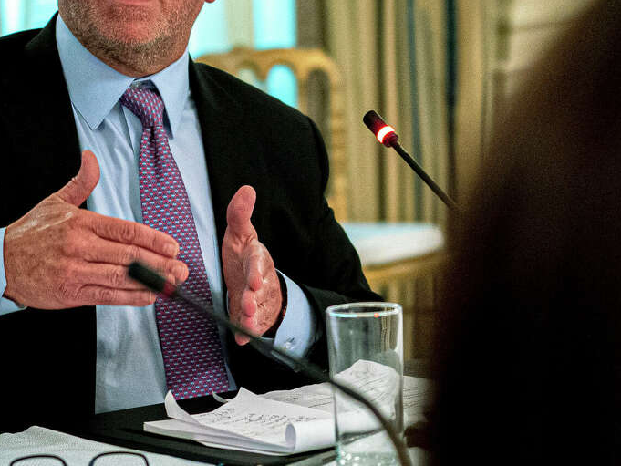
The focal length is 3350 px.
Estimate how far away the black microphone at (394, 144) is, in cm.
282.6
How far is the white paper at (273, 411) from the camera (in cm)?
269.8
